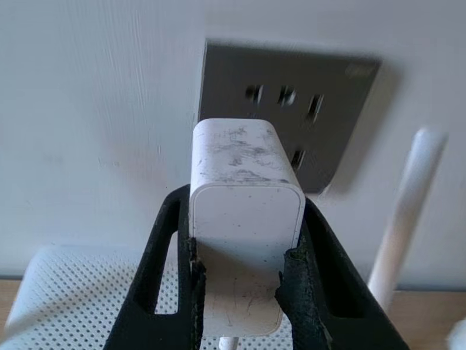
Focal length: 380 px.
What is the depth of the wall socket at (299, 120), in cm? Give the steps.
Actual size ≈ 8.9 cm
Endpoints: (199, 111), (354, 126)
Size in the image = sqrt((354 - 199)^2 + (126 - 111)^2) = 156 px
Distance from the camera = focal length * actual size / size in the image = 380 * 8.9 / 156 = 21.7 cm
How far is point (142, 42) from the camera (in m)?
0.185
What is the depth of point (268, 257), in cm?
10.5
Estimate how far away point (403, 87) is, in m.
0.212
